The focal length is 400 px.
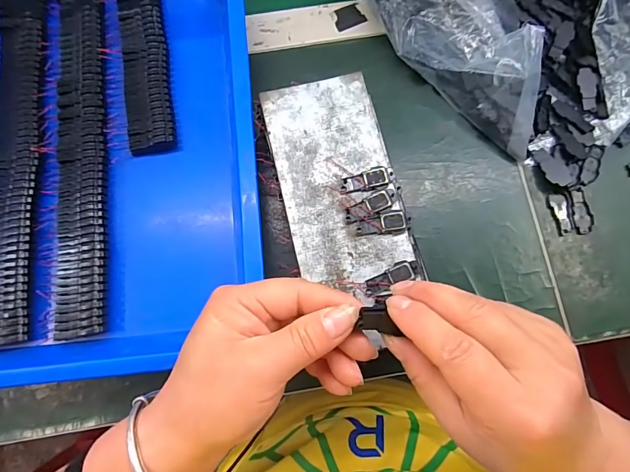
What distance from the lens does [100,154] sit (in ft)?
1.061

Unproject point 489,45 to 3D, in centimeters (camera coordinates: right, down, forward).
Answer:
(14.6, -15.9, 33.2)

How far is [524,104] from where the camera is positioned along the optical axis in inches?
12.56

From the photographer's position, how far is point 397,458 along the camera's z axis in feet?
0.975

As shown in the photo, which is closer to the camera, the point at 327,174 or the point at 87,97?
the point at 327,174

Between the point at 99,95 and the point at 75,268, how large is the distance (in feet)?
0.481

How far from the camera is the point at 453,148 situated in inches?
13.49

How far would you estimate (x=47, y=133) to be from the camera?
33.2cm

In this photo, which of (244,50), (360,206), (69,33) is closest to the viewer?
(360,206)

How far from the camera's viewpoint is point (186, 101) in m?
0.348

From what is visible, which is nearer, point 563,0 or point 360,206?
point 360,206

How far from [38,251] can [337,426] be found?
0.916 ft

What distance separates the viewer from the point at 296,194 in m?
0.285

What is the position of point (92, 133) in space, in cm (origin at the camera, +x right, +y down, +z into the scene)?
(-18.2, -8.4, 32.5)

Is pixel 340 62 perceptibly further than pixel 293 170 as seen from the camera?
Yes

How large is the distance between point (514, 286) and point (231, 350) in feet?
0.788

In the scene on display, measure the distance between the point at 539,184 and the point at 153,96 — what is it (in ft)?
1.098

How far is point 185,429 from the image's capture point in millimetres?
186

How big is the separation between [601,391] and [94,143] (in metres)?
1.056

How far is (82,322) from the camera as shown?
0.300 m

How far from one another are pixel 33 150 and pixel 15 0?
0.152m

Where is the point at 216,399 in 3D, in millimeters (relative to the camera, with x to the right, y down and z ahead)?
(-45, 75, 182)

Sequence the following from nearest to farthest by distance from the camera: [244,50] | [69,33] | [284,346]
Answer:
[284,346] → [244,50] → [69,33]
